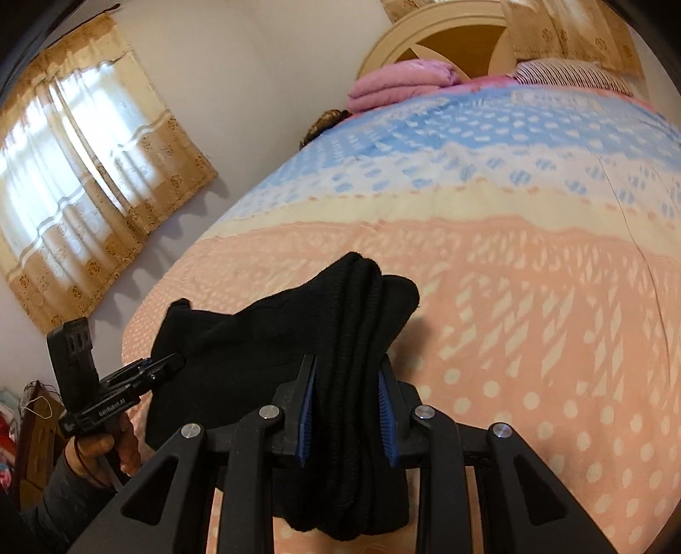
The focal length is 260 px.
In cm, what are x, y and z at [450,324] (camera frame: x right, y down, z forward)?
(6.8, 1.9, 15.5)

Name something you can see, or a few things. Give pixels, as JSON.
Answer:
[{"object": "striped pillow", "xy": [566, 73]}]

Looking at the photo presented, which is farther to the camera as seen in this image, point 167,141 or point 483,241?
point 167,141

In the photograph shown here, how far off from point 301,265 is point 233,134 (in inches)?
67.31

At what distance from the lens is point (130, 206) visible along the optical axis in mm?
1010

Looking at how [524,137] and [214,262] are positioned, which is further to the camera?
[214,262]

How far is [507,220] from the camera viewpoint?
190 millimetres

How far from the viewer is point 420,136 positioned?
1.498 feet

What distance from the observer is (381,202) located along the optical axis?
31.6 centimetres

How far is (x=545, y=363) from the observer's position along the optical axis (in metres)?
0.105

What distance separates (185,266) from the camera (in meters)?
0.578

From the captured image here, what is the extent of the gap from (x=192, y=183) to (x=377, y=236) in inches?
60.31

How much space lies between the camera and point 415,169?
344 millimetres

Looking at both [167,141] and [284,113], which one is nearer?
[167,141]

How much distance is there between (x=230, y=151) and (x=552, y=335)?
1.887 metres

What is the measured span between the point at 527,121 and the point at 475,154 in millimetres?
216

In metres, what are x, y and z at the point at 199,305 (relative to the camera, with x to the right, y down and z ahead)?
(-0.222, 0.018, 0.366)

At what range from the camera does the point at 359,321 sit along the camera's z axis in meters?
0.114
